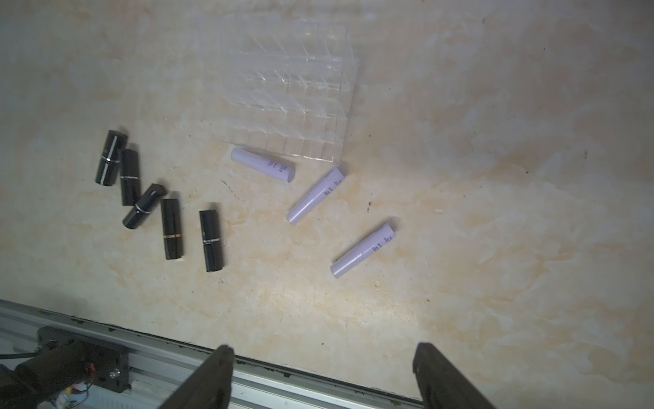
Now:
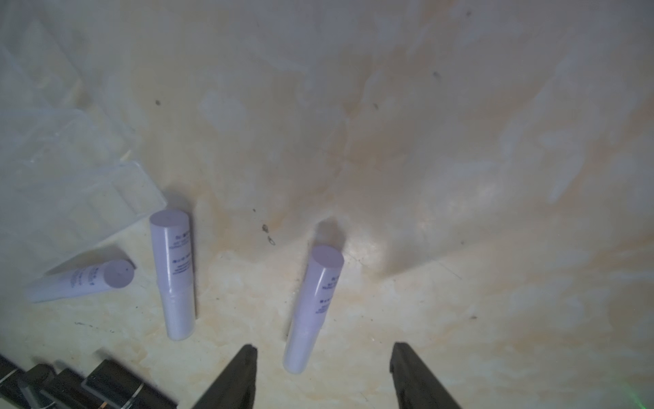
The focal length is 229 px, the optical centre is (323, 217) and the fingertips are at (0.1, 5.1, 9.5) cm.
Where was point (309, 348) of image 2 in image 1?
[341, 274]
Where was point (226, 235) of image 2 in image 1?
[351, 194]
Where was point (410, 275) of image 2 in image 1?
[414, 262]
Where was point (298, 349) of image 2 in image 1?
[335, 271]
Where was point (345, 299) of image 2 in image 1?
[378, 257]
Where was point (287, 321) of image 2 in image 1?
[343, 252]
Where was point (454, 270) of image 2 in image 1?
[432, 270]
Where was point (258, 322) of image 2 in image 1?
[327, 243]
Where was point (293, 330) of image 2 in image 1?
[342, 259]
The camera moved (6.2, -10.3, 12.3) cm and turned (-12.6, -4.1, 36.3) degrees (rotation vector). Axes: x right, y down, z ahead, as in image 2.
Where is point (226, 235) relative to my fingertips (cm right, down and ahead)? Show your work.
Match in image 1: (351, 194)
Lens distortion: small
Without the rotation = (351, 194) rotated by (12.6, 4.1, -36.3) degrees = (332, 126)
Disparity in y = 126 - 235 = -109 px
Pixels from centre = 126 - 217 = -91 px
Depth = (focal length × move down - pixels from centre × move ahead) / disparity = (229 × (-10.3) - (-91) × 12.3) / (-109) = (-2358.7 - (-1119.3)) / (-109) = -1239.4 / (-109) = 11.4 cm
Right of the camera = (x - centre x) × depth / focal length = (226 - 323) × 11.4 / 229 = -4.8 cm
Down from the camera = (y - centre y) × depth / focal length = (235 - 217) × 11.4 / 229 = 0.9 cm
From the fingertips = (right, down, depth) - fingertips = (-4.8, 0.9, 11.4) - (0.1, 5.1, 9.5) = (-4.9, -4.2, 1.9) cm
Would closing now pinch that exact spot? no
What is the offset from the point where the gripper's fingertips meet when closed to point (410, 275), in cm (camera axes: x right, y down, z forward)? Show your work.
Match in image 1: (414, 262)
Lens distortion: small
Without the rotation = (414, 262) rotated by (12.6, 4.1, -36.3) degrees = (427, 145)
Disparity in y = 145 - 275 = -130 px
Pixels from centre = 145 - 217 = -72 px
Depth = (focal length × move down - pixels from centre × move ahead) / disparity = (229 × (-10.3) - (-72) × 12.3) / (-130) = (-2358.7 - (-885.6)) / (-130) = -1473.1 / (-130) = 11.3 cm
Right of the camera ≈ 4.3 cm
Down from the camera ≈ 2.6 cm
From the fingertips = (right, down, depth) - fingertips = (4.3, 2.6, 11.3) - (0.1, 5.1, 9.5) = (4.2, -2.5, 1.8) cm
Would closing now pinch that exact spot? no
